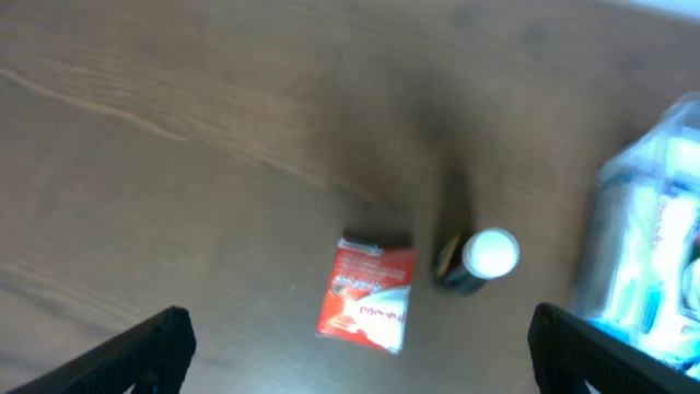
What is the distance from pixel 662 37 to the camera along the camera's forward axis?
0.410 metres

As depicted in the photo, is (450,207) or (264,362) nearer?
(264,362)

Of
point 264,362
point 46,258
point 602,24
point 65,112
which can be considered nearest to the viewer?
point 264,362

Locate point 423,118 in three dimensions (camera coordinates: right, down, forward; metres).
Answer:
(0.076, -0.085, 0.382)

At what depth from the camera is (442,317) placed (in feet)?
1.064

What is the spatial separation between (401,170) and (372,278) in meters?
0.121

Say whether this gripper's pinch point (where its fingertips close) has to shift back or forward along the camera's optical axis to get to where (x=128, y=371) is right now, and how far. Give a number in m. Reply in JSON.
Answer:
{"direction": "back", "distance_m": 0.025}

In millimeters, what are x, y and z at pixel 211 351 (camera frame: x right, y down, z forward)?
(-127, 138, 317)

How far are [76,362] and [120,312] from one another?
320 millimetres

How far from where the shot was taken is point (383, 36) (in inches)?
16.24

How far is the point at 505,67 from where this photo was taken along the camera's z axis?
40.0 cm

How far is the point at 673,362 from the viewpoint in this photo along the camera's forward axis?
0.907 ft

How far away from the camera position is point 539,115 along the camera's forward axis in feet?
1.255

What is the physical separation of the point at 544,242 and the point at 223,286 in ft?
1.017

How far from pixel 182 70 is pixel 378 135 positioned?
0.776 ft

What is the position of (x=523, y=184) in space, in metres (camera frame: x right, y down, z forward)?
(0.173, -0.014, 0.360)

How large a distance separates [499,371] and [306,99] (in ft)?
1.072

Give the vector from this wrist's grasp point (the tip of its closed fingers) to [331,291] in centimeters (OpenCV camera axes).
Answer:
(-1.7, 4.5, 20.4)

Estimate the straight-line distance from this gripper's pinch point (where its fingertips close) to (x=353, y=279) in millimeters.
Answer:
208

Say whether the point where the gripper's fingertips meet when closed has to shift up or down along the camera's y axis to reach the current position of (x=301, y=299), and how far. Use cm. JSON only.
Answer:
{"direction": "down", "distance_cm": 6.0}

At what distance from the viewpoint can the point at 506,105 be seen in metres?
0.386

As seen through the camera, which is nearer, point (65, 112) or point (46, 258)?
point (46, 258)

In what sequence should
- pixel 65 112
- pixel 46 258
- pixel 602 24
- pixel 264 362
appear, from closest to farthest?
1. pixel 264 362
2. pixel 46 258
3. pixel 65 112
4. pixel 602 24

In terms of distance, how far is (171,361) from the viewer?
0.280 ft

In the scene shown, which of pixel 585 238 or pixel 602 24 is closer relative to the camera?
pixel 585 238

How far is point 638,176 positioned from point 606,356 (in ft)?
1.035

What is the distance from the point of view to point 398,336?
29.0cm
